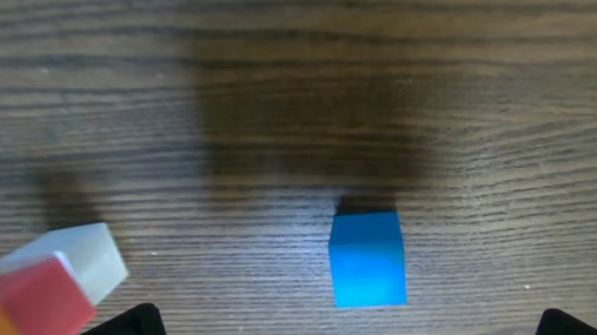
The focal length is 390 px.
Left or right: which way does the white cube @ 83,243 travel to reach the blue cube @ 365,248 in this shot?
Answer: right
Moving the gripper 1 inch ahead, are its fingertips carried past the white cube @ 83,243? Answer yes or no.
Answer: no
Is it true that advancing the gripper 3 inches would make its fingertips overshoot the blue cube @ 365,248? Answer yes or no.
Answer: yes
